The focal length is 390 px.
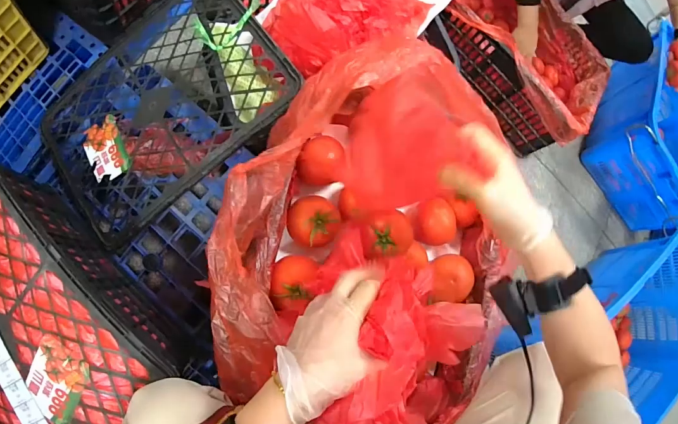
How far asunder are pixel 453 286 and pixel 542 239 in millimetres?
197

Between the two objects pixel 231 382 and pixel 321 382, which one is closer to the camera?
pixel 321 382

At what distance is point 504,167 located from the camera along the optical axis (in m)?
0.360

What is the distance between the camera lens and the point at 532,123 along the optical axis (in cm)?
92.9

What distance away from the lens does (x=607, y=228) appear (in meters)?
1.122

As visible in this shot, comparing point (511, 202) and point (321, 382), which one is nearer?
point (321, 382)

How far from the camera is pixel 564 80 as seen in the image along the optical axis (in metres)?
1.014

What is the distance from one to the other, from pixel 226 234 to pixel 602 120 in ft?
3.976

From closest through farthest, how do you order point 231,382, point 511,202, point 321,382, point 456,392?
point 321,382 → point 511,202 → point 231,382 → point 456,392

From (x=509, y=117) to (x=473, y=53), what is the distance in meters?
0.204

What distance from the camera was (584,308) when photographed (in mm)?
328

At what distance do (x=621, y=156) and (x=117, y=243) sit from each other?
132.7 centimetres

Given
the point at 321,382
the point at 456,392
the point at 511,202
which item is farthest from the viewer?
the point at 456,392

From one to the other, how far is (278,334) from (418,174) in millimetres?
230

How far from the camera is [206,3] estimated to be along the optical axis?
620mm

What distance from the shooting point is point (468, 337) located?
0.323 meters

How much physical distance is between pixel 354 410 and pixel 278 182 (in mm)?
265

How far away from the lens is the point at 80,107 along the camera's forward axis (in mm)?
646

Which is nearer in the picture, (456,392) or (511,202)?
(511,202)

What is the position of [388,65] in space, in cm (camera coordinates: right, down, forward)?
(5.3, -15.2, 38.3)

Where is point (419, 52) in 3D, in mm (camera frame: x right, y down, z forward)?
(90, -172, 393)

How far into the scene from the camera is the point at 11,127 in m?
0.633

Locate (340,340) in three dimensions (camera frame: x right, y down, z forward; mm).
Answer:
(3, 107, 311)
